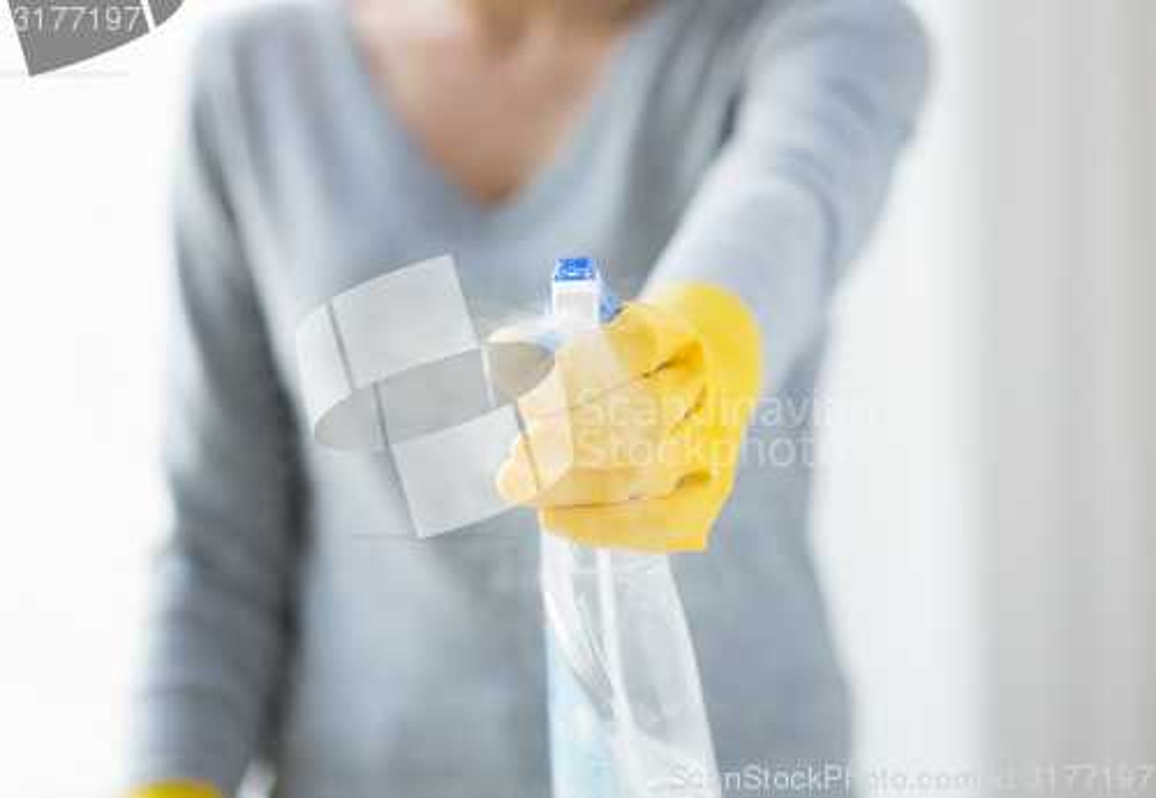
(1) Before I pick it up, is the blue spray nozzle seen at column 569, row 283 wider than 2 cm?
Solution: Yes
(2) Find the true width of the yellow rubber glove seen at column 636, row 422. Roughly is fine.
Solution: It measures about 12 cm.
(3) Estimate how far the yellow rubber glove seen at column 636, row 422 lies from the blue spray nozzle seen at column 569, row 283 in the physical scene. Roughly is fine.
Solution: ~7 cm
